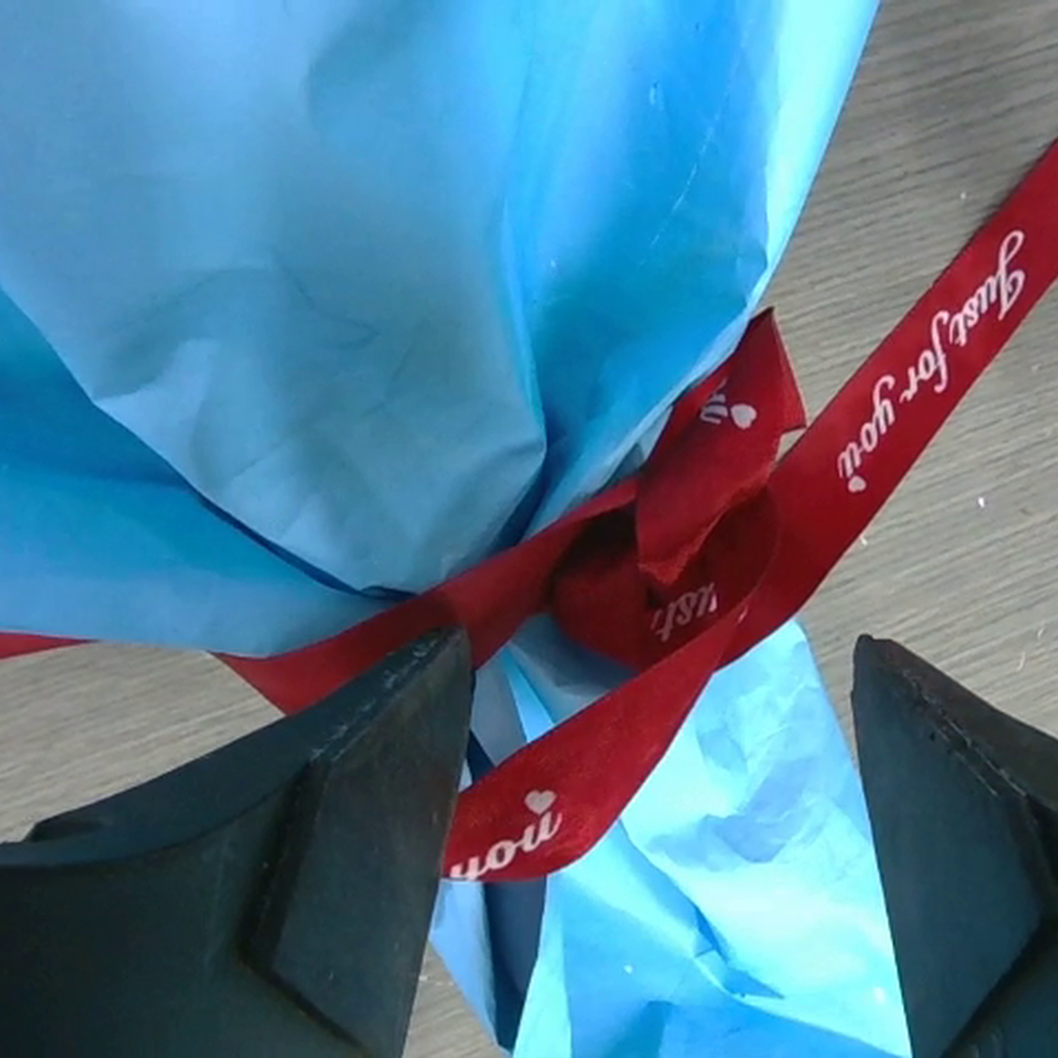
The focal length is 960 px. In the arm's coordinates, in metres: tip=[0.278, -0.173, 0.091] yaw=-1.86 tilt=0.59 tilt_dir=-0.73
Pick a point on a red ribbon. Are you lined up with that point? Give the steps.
Red ribbon: pixel (684, 563)
Where the gripper would land: (637, 620)
Offset right in the image ≈ 0.006 m
Offset up in the image ≈ 0.012 m
Image right, in the arm's axes = (cos(yaw), sin(yaw)) = (cos(-1.86), sin(-1.86)) = (-0.285, -0.958)
Image up, in the arm's axes = (-sin(yaw), cos(yaw)) = (0.958, -0.285)
Move = offset right · image right + offset up · image up = 0.006 · (-0.285, -0.958) + 0.012 · (0.958, -0.285) = (0.010, -0.009) m
Goal = tip + move = (0.278, -0.173) + (0.010, -0.009) = (0.288, -0.182) m
Distance to move = √(0.010² + (-0.009)²) = 0.013 m
Lined up (within 0.02 m)? 0.013 < 0.02, so yes
